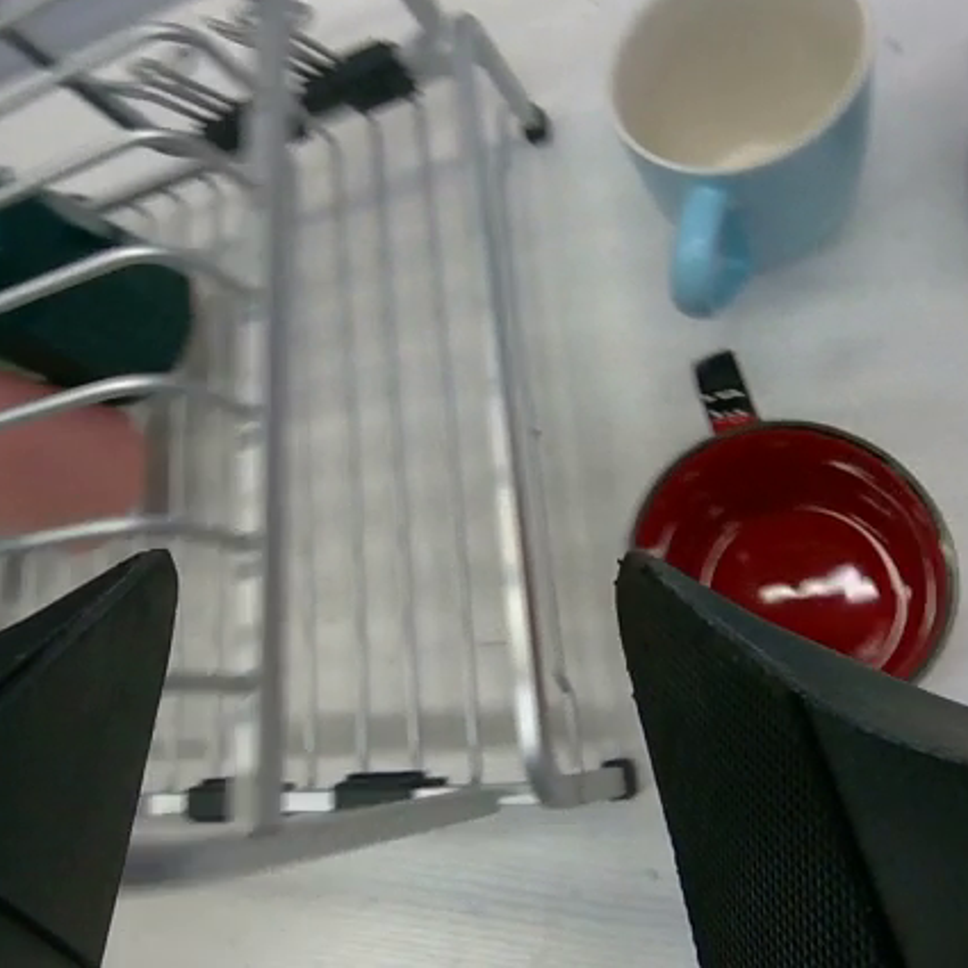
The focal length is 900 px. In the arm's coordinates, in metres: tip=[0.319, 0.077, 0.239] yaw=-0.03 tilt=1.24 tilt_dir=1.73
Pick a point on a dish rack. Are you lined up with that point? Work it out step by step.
Dish rack: at (367, 647)
Going straight down, the gripper lands at: (684, 645)
Gap right in the picture ≈ -0.139 m
Gap up in the picture ≈ 0.005 m
Picture right, in the arm's axes = (cos(yaw), sin(yaw)) = (cos(-0.03), sin(-0.03)) = (1.000, -0.030)
Picture up, in the arm's axes = (-sin(yaw), cos(yaw)) = (0.030, 1.000)
Move = gap right × picture right + gap up × picture up = -0.139 × (1.000, -0.030) + 0.005 × (0.030, 1.000) = (-0.139, 0.009) m
New position = tip + move = (0.319, 0.077) + (-0.139, 0.009) = (0.180, 0.086) m
Length of the move = √((-0.139)² + 0.009²) = 0.139 m
Lined up (within 0.02 m)? 0.139 ≥ 0.02, so no
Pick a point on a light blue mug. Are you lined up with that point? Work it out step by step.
Light blue mug: at (741, 74)
Going straight down, the gripper lands at: (684, 645)
Gap right in the picture ≈ 0.055 m
Gap up in the picture ≈ 0.181 m
Picture right, in the arm's axes = (cos(yaw), sin(yaw)) = (cos(-0.03), sin(-0.03)) = (1.000, -0.030)
Picture up, in the arm's axes = (-sin(yaw), cos(yaw)) = (0.030, 1.000)
Move = gap right × picture right + gap up × picture up = 0.055 × (1.000, -0.030) + 0.181 × (0.030, 1.000) = (0.060, 0.179) m
New position = tip + move = (0.319, 0.077) + (0.060, 0.179) = (0.379, 0.256) m
Length of the move = √(0.060² + 0.179²) = 0.189 m
Lined up (within 0.02 m)? 0.189 ≥ 0.02, so no
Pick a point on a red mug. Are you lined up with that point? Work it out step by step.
Red mug: at (793, 518)
Going straight down, the gripper lands at: (684, 645)
Gap right in the picture ≈ 0.048 m
Gap up in the picture ≈ 0.036 m
Picture right, in the arm's axes = (cos(yaw), sin(yaw)) = (cos(-0.03), sin(-0.03)) = (1.000, -0.030)
Picture up, in the arm's axes = (-sin(yaw), cos(yaw)) = (0.030, 1.000)
Move = gap right × picture right + gap up × picture up = 0.048 × (1.000, -0.030) + 0.036 × (0.030, 1.000) = (0.049, 0.035) m
New position = tip + move = (0.319, 0.077) + (0.049, 0.035) = (0.368, 0.112) m
Length of the move = √(0.049² + 0.035²) = 0.060 m
Lined up (within 0.02 m)? 0.060 ≥ 0.02, so no
